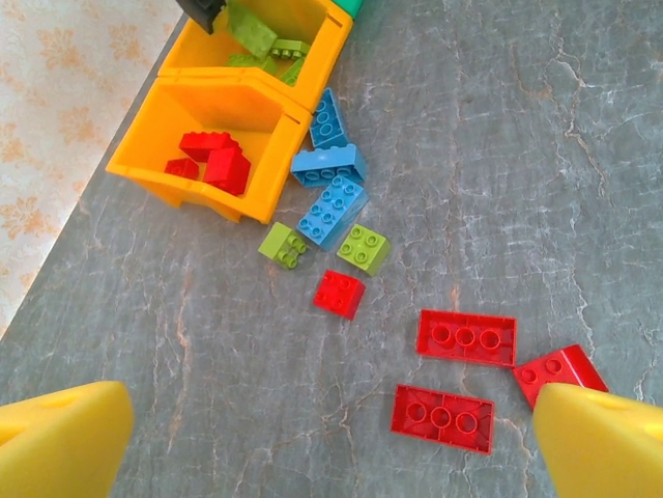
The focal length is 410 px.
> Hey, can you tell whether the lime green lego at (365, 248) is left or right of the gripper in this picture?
Right.
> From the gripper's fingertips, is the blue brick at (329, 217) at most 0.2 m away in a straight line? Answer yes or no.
No.
